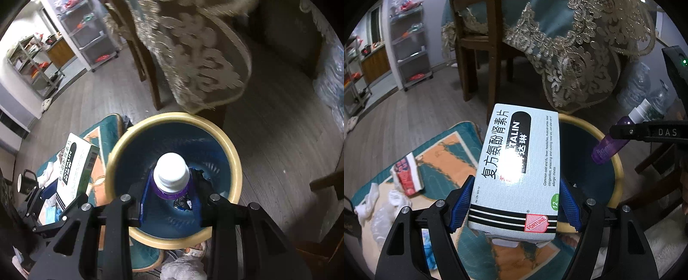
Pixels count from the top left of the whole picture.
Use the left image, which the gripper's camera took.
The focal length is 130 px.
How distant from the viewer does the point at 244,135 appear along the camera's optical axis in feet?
1.589

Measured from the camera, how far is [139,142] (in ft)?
0.978

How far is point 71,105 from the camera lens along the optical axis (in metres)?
0.968

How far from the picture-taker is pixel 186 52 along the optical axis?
12.6cm

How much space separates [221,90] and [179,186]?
14.4 centimetres

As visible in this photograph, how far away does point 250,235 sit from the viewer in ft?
0.155

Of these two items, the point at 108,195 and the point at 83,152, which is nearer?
the point at 83,152

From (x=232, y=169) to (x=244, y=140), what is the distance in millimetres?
338

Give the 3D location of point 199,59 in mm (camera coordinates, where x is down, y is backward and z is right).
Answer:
(-95, -131, 34)

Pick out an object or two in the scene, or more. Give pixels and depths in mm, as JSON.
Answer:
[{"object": "purple spray bottle", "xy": [171, 174], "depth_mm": 90}, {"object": "yellow-rimmed bin", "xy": [235, 159], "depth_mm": 203}]

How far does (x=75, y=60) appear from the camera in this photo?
6.761 feet

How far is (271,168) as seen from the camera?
0.397 m

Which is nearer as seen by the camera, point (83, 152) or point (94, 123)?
point (83, 152)

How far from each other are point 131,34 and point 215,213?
45.9 centimetres

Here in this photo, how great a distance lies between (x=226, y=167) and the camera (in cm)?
22.9

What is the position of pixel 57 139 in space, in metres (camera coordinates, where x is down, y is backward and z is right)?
(-0.014, -0.807, -0.944)
